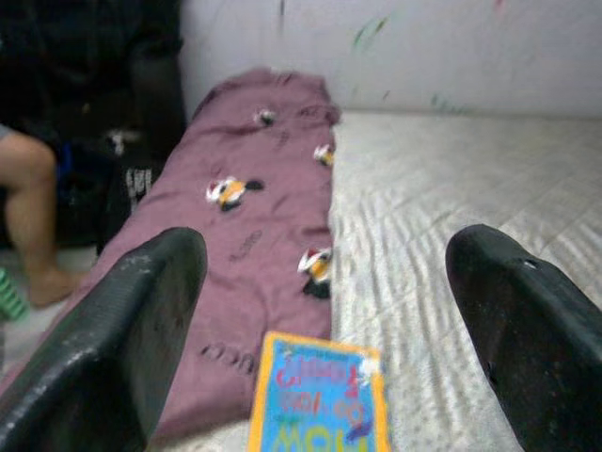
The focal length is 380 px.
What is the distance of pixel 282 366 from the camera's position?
470 millimetres

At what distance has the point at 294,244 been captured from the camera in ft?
2.309

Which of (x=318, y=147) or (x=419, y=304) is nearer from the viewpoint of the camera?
(x=419, y=304)

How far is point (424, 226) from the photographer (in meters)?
0.796

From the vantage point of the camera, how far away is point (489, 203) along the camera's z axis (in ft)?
2.870

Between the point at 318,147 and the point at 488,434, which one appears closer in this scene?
the point at 488,434

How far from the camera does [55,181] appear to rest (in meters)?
0.976

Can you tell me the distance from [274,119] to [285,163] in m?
0.270

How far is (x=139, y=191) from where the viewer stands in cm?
120.4

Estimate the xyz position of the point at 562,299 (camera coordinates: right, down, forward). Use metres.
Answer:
(0.042, 0.012, 0.064)

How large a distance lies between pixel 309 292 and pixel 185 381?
236 mm

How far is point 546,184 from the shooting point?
0.963 metres

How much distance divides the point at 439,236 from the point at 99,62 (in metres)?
0.945

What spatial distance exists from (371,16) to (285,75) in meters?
0.341

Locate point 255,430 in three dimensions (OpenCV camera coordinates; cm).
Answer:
(-5.3, 21.6, 40.6)

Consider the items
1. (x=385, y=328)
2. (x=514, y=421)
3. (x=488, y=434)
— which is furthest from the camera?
(x=385, y=328)

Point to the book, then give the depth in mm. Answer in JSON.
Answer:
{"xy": [320, 400], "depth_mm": 448}

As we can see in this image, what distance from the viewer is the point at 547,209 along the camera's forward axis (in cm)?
85.8
